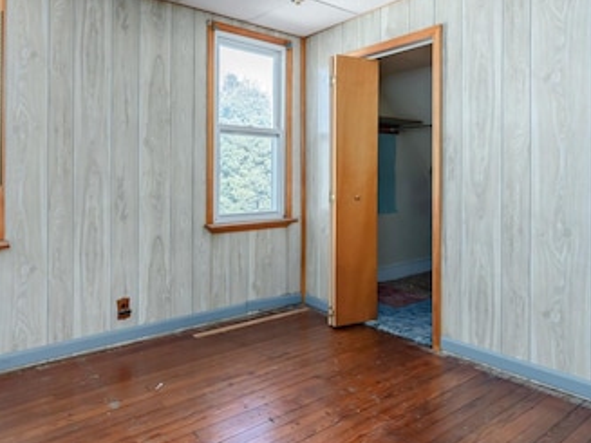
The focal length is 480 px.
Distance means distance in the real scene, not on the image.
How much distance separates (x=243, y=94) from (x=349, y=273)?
5.96 ft

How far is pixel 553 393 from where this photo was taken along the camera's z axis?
2.71 m

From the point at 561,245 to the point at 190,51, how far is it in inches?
117

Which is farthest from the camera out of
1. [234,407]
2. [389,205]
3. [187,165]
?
[389,205]

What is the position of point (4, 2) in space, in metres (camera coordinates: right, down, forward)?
(-1.78, -1.33, 2.93)

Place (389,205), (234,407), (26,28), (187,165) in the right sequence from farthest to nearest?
1. (389,205)
2. (187,165)
3. (26,28)
4. (234,407)

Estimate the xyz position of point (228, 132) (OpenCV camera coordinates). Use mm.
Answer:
(-576, -754, 4115)

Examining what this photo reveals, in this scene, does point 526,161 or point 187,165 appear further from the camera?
point 187,165

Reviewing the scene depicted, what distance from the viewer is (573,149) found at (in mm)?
2708

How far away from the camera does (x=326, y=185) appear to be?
434 centimetres

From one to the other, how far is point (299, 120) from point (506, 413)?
9.99 ft

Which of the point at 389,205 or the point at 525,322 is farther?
the point at 389,205

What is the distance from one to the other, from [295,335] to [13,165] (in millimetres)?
2280

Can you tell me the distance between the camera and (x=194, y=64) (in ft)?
12.5

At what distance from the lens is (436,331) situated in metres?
3.39

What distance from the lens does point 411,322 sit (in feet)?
13.2

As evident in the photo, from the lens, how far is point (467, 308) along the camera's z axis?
3.23 meters

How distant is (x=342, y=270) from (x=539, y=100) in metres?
1.86

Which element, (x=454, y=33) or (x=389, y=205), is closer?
(x=454, y=33)

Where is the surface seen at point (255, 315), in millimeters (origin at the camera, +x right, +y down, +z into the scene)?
(-353, 837, 4195)

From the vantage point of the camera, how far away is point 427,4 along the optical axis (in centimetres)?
346

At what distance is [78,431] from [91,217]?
153cm

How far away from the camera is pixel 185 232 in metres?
3.81
